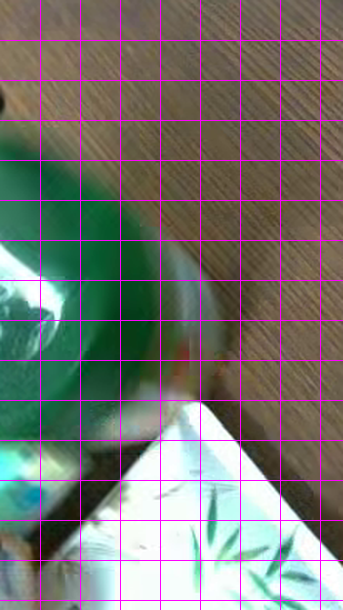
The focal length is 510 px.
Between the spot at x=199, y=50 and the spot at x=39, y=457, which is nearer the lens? spot at x=39, y=457
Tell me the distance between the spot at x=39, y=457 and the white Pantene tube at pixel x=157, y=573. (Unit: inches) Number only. 2.0
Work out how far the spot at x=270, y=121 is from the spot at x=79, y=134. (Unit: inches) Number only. 2.9
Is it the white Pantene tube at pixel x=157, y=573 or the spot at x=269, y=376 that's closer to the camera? white Pantene tube at pixel x=157, y=573
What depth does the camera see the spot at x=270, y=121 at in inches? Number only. 7.6
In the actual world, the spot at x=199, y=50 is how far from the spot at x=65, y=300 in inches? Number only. 6.0
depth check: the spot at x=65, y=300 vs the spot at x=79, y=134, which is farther spot at x=79, y=134
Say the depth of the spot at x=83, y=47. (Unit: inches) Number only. 8.1
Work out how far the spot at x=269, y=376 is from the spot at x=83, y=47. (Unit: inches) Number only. 5.9
